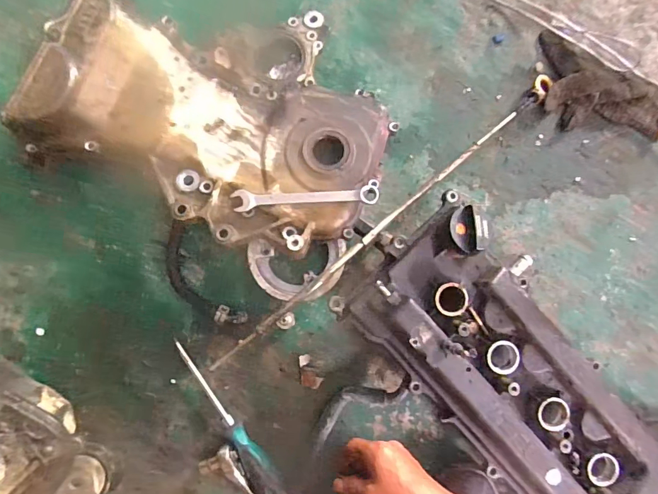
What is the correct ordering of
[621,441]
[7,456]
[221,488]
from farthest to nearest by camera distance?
[221,488] → [621,441] → [7,456]

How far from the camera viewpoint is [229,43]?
1.848 feet

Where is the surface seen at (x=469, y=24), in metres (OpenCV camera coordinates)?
(0.199, -0.314, 0.612)

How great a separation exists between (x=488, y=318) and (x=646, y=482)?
253 mm

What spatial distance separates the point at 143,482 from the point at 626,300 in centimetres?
66.4

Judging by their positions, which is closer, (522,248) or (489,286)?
(489,286)

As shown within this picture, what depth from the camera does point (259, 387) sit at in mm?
542

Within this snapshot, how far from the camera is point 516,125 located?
0.56m

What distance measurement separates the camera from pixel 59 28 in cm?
49.0

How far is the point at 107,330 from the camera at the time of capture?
0.55 metres

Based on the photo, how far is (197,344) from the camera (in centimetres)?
53.9

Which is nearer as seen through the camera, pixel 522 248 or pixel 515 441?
pixel 515 441

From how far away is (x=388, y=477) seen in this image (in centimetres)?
39.6

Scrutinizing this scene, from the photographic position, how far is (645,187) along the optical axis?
55.3 cm

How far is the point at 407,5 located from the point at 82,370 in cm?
66.6

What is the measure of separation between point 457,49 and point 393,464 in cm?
54.7

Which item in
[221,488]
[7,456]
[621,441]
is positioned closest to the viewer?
[7,456]

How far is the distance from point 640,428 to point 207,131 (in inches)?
24.03

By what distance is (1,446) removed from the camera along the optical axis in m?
0.40

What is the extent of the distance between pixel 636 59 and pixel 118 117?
25.69 inches

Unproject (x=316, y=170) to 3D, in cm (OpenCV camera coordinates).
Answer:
(-1.5, -8.7, 49.3)

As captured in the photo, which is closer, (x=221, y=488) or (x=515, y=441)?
(x=515, y=441)

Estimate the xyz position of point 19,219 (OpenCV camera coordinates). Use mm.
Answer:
(-393, -34, 549)
